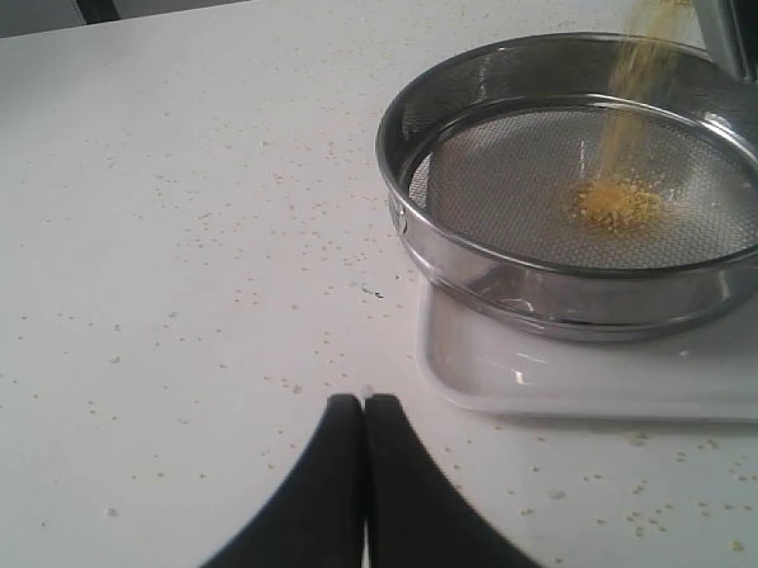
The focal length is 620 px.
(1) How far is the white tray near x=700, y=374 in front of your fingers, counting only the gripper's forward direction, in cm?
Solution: 13.1 cm
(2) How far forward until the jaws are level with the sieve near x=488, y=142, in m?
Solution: 0.280 m
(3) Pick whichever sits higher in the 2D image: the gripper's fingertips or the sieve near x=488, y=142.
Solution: the sieve near x=488, y=142
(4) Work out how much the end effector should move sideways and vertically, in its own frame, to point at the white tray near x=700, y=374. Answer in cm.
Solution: right 14.3 cm; down 6.0 cm
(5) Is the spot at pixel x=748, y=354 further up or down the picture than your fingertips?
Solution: up
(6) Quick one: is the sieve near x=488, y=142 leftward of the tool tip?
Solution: no
